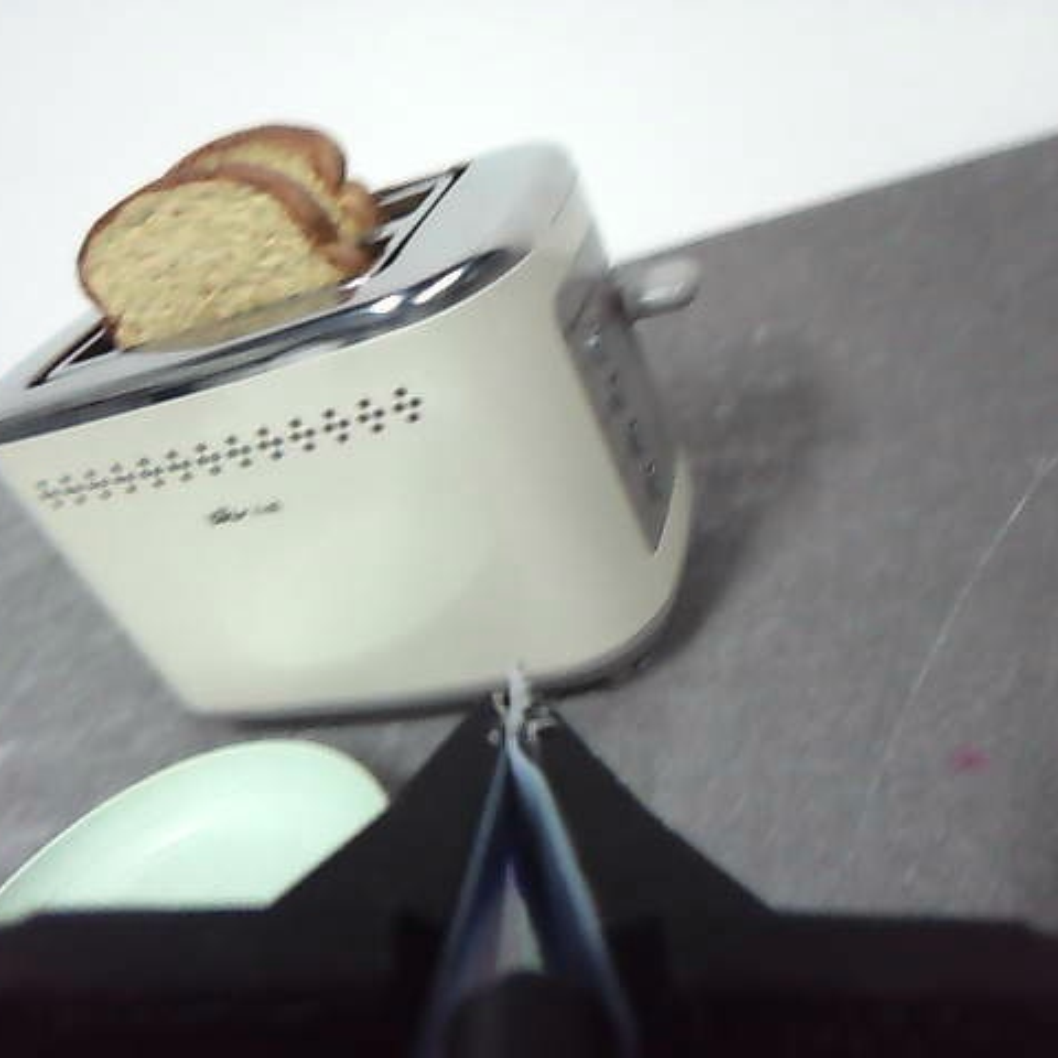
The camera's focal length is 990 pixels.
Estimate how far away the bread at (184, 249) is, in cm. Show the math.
True span ≈ 9.1 cm
Edge pixels: (82, 283), (318, 206)
Span in pixels = √((318 - 82)² + (283 - 206)²) = 248 px
Depth = focal length × true span / span in pixels = 990 × 9.1 / 248 = 36.3 cm
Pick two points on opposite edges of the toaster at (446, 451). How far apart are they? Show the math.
True span ≈ 24.1 cm
Edge pixels: (101, 599), (644, 367)
Span in pixels = √((644 - 101)² + (599 - 367)²) = 590 px
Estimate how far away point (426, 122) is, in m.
0.75
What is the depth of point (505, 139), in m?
0.75
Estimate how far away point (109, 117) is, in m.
0.81
